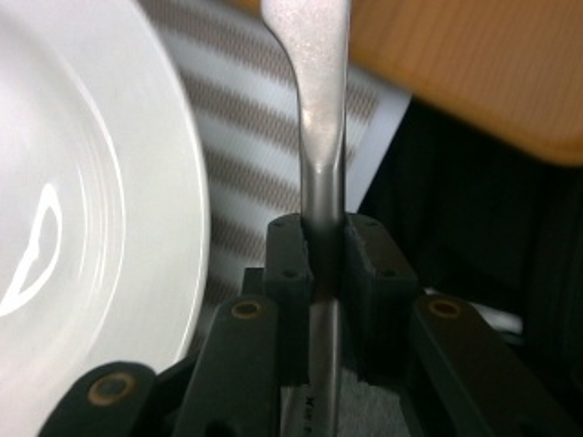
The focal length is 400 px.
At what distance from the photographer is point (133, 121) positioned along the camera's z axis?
131 millimetres

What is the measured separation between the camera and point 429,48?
153 millimetres

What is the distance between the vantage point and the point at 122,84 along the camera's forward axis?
128mm

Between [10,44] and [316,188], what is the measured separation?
0.412ft

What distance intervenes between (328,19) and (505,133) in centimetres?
9.7

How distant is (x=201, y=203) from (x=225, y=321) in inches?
2.72

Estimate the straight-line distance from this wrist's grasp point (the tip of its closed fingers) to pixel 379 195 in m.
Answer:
0.080

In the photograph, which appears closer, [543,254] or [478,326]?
[478,326]

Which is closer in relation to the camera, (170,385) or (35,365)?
(170,385)

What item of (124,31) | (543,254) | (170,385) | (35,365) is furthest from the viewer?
(543,254)

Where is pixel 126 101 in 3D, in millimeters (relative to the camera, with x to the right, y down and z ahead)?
(-54, -39, 130)

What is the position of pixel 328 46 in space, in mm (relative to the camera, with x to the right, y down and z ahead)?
(8, -38, 87)

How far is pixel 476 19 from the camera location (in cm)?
15.3

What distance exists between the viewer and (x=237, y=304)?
0.068 metres

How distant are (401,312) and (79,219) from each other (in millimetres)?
128

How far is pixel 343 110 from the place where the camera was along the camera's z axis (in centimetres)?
9.1

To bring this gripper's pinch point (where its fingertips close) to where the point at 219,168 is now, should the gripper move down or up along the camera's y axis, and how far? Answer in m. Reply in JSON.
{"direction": "up", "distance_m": 0.028}

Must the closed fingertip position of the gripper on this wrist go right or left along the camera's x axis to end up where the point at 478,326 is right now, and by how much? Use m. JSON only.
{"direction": "right", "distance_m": 0.020}

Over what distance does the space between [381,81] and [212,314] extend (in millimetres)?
115

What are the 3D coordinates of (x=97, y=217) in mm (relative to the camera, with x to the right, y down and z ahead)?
(-73, 0, 147)

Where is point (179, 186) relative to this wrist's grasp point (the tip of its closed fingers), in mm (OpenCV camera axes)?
(-46, -18, 16)

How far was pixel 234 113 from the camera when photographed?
6.21 inches

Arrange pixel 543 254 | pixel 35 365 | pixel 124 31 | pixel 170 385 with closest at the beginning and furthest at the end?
pixel 170 385, pixel 124 31, pixel 35 365, pixel 543 254

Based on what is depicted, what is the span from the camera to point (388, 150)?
16.7 centimetres

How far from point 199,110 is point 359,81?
64mm

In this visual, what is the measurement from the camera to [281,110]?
0.517 feet

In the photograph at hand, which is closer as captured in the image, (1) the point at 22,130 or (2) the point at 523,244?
(1) the point at 22,130
